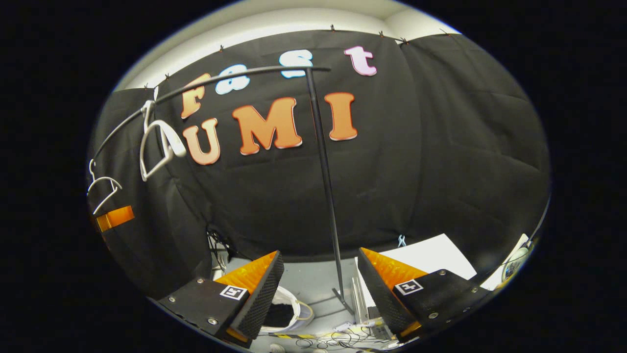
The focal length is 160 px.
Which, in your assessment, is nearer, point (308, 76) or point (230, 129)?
point (308, 76)

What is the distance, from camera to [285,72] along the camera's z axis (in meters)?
0.717

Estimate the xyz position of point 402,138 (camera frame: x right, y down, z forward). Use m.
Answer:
(0.587, -0.312, 0.892)

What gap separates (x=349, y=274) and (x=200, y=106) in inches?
74.28

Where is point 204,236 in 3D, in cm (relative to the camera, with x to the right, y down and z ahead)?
(-95.0, 55.1, 101.5)

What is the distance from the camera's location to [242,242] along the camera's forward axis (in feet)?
3.878

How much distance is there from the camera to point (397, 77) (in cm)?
72.6

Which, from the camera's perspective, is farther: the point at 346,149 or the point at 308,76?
the point at 346,149

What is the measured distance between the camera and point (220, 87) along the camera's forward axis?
704mm

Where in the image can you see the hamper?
[293, 301]

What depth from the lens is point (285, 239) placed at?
1152 mm

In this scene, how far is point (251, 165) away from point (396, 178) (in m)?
0.968

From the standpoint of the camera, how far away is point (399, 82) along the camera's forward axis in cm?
74.0

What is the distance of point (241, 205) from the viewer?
101.9 centimetres

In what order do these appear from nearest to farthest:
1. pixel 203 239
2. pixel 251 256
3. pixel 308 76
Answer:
pixel 308 76 → pixel 203 239 → pixel 251 256

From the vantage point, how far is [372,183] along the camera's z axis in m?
0.994

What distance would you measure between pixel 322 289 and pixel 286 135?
1.355 meters

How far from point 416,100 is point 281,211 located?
4.301ft
